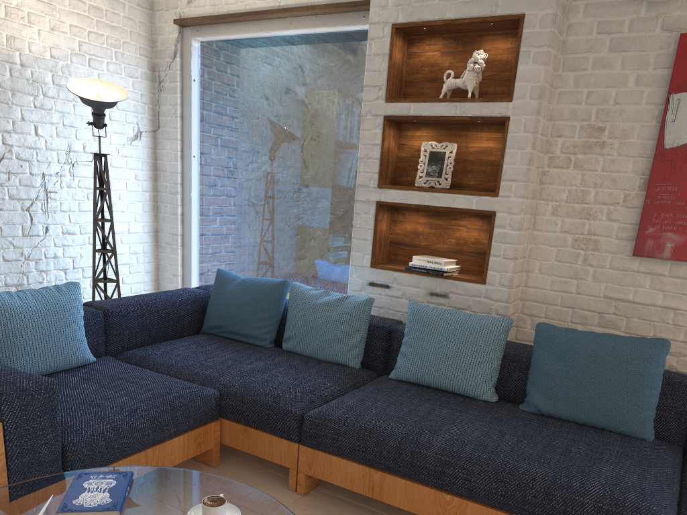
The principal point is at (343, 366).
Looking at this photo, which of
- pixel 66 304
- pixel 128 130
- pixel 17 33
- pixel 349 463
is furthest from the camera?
pixel 128 130

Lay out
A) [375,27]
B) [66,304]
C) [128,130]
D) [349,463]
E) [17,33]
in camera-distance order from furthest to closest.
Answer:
[128,130]
[17,33]
[375,27]
[66,304]
[349,463]

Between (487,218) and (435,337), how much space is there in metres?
0.81

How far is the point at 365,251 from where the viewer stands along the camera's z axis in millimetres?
3363

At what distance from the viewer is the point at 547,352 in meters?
2.57

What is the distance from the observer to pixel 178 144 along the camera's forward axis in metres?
4.15

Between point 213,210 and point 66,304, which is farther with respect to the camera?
point 213,210

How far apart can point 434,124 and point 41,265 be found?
8.40ft

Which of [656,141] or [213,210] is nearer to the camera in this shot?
[656,141]

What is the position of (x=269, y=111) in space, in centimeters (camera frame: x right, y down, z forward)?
(-48, -166, 381)

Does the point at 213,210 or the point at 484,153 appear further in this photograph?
the point at 213,210

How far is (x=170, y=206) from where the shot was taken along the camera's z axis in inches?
169

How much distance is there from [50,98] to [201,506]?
3080 mm

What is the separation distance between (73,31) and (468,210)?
2667 millimetres

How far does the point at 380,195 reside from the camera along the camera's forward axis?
3.24 meters

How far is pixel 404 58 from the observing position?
10.4 ft

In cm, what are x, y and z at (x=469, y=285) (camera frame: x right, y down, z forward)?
(67, -43, 309)

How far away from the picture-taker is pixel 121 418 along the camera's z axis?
2.28 m

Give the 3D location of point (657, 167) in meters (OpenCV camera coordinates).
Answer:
(1.43, -0.90, 2.66)

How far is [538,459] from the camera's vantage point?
2131 millimetres

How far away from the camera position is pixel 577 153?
9.34ft

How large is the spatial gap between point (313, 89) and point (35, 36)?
5.34ft

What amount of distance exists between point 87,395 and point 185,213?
2.26 meters
